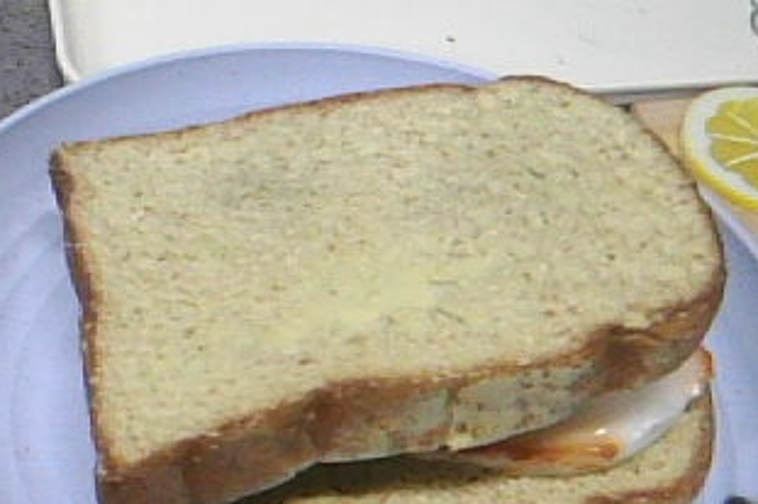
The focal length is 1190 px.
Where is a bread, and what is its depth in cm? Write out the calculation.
Pixel: (408, 269)
Edge pixels: (84, 340), (714, 232)
Apparent size = sqrt((714 - 84)^2 + (340 - 232)^2) = 639 px
Actual size ≈ 13.5 cm
Depth = focal length * actual size / apparent size = 1190 * 13.5 / 639 = 25.1 cm
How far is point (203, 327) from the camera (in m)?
0.247
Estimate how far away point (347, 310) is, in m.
0.245
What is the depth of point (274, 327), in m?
0.244
